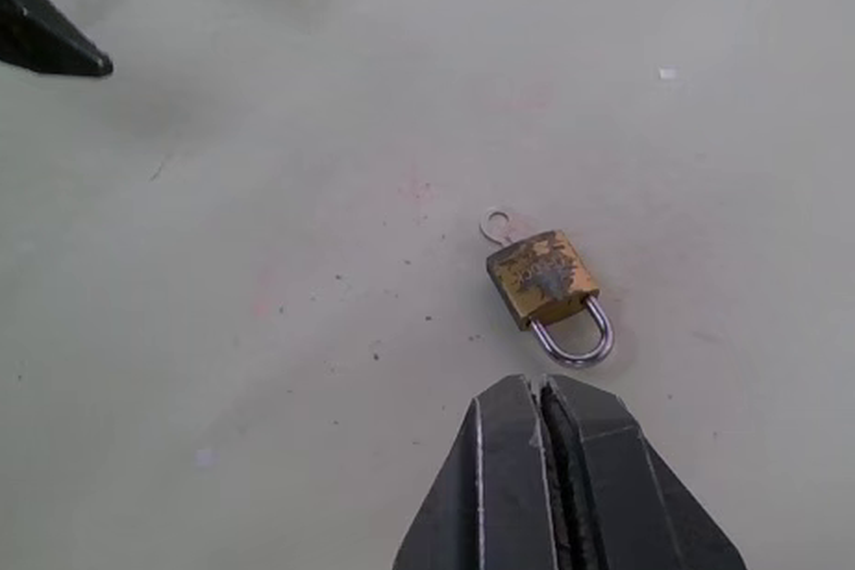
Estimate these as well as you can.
Prompt: Edge to edge, how wide is the padlock located at <543, 282>?
Response: 23 millimetres.

Prompt: From this vantage point, how far off is the small silvery key located at <498, 224>?
Response: 223 millimetres.

Prompt: Estimate the camera's range to the padlock located at <543, 282>.
Response: 198 millimetres.

